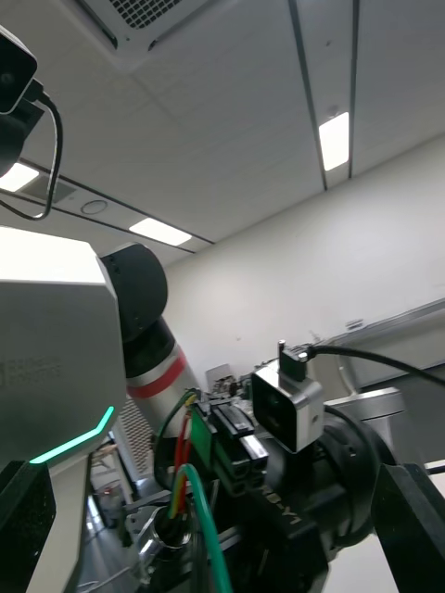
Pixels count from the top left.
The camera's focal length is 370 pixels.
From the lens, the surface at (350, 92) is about two hundred ninety-three centimetres away.
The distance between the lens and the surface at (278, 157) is three hundred fifty-nine centimetres.
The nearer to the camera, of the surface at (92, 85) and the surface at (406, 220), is the surface at (92, 85).
